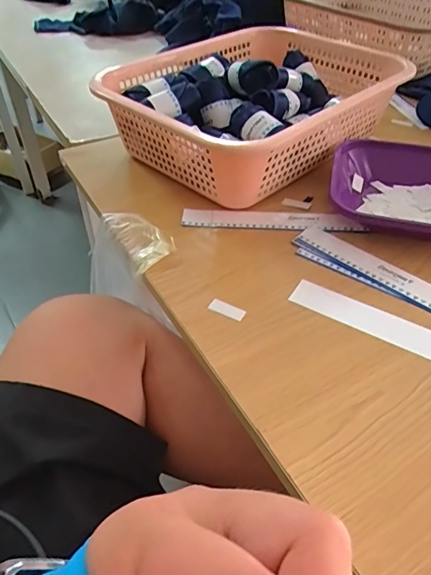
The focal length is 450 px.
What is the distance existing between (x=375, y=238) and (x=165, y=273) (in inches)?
9.39

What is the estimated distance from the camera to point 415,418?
0.34 meters

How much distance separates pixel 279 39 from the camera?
0.73 meters

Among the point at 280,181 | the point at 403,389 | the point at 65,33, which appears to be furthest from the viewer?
the point at 65,33

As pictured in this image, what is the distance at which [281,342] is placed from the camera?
15.82 inches

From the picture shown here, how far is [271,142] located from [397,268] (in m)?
0.18

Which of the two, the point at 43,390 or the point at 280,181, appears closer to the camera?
the point at 43,390

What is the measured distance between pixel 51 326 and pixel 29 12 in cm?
131.4

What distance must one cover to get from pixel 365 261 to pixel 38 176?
1943 mm

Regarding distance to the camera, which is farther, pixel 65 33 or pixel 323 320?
pixel 65 33

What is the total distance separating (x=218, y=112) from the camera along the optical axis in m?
0.61

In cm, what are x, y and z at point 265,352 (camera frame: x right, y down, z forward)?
(4.4, 5.7, 39.4)

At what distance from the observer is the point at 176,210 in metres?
0.55

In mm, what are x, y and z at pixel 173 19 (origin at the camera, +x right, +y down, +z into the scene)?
(-96, -606, 1009)

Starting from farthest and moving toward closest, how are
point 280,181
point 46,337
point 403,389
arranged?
point 280,181 → point 46,337 → point 403,389

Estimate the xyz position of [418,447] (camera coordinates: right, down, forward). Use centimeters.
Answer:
(14.9, 11.7, 32.6)

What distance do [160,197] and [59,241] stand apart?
1393 mm

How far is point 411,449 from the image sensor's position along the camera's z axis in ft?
1.07

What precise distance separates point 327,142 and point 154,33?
0.72 meters

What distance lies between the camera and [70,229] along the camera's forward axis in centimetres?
183.4

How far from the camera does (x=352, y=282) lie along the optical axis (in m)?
0.45

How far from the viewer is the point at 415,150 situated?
0.57m
